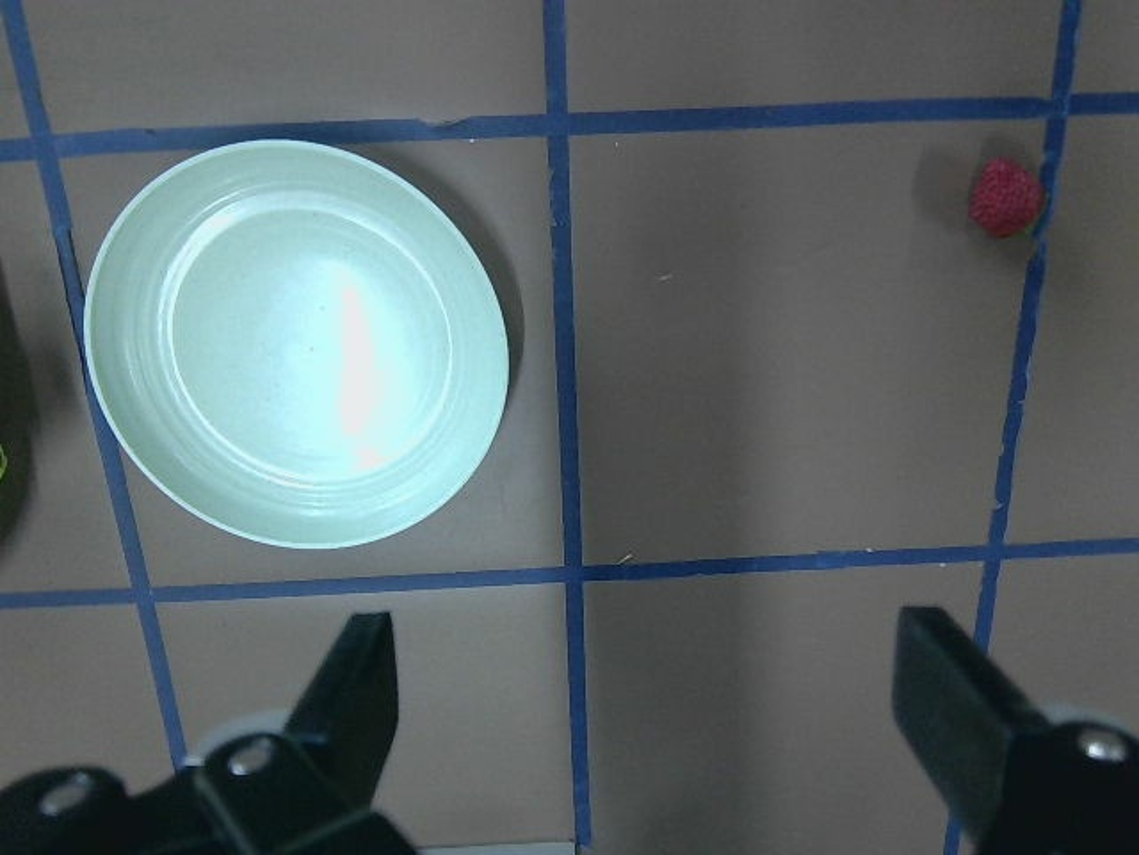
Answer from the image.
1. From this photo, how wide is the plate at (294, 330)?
It measures about 0.198 m.
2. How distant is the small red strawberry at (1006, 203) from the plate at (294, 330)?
Around 0.345 m.
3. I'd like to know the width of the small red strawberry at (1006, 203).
Probably around 0.032 m.
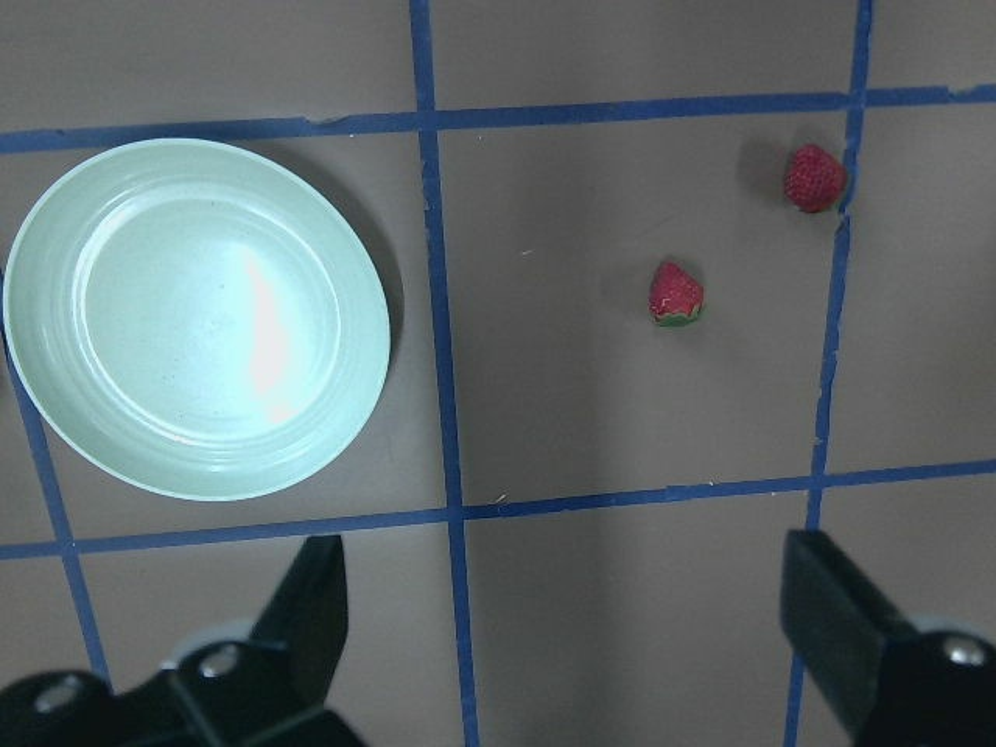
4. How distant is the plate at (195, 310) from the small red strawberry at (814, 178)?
Around 0.347 m.
